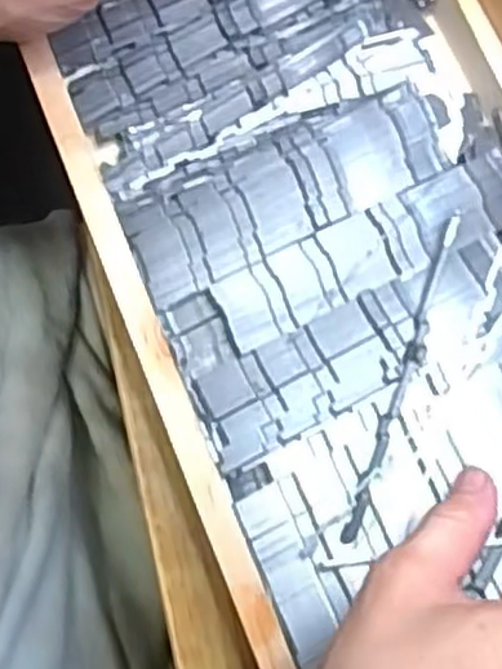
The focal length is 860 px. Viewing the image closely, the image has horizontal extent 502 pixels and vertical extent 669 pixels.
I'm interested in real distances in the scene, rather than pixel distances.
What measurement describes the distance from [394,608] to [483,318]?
0.13m

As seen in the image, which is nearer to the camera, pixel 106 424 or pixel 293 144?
pixel 293 144

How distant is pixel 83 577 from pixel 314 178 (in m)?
0.31

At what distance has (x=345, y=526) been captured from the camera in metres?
0.34

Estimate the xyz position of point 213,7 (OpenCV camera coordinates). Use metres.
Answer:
(-0.017, -0.147, 0.376)

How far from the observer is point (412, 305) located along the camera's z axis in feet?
1.15

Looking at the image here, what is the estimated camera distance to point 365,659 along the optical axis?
0.847 ft

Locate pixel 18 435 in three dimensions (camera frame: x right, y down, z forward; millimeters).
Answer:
(-141, 61, 527)

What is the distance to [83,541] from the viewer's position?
547 mm

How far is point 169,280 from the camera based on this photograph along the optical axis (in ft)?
1.16

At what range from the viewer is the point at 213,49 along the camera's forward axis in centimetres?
37.2

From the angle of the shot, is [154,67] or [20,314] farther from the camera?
[20,314]

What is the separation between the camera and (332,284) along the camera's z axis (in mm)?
352

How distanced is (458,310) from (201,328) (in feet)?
0.34

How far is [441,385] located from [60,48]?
0.730 feet

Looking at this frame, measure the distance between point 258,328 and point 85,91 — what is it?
0.13 metres

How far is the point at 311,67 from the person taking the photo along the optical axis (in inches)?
14.73

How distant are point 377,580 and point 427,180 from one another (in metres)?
0.17

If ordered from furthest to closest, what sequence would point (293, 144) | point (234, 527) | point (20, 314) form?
point (20, 314), point (293, 144), point (234, 527)

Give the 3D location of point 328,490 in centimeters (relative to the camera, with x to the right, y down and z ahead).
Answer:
(3.0, 6.0, 34.1)

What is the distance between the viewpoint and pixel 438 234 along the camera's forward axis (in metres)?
0.36

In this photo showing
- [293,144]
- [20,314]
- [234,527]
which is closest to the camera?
[234,527]

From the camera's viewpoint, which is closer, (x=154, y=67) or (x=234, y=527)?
(x=234, y=527)
